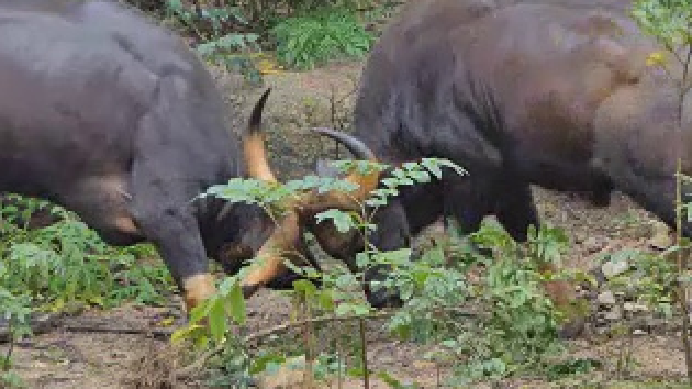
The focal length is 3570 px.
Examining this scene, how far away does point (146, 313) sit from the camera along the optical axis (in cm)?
1724

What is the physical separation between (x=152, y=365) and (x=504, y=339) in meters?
2.13

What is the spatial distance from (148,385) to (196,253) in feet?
5.11

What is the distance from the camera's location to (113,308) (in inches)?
682

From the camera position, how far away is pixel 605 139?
1503 cm

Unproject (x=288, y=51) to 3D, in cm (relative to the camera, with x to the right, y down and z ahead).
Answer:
(-33, -82, 2056)

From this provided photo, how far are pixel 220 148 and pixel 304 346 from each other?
2503mm

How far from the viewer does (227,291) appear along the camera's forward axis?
24.0ft

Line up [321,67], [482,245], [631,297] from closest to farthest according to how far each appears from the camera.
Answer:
[482,245] → [631,297] → [321,67]

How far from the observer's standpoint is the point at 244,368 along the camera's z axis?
1114cm

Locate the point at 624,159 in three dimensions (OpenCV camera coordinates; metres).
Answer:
(1.17, -0.15, 14.93)

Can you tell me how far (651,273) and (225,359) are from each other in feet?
5.48

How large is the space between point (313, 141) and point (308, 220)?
13.4ft

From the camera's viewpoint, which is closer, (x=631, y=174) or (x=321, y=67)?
(x=631, y=174)

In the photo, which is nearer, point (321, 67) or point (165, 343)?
point (165, 343)

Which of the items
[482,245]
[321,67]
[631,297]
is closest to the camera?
[482,245]

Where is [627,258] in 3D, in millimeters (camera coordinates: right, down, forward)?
(1020, 231, 12943)

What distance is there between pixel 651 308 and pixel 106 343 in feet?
8.08

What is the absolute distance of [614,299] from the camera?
17.3 m

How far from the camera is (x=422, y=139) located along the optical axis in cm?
1645

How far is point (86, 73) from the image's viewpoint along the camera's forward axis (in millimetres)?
15435

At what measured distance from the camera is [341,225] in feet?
27.3
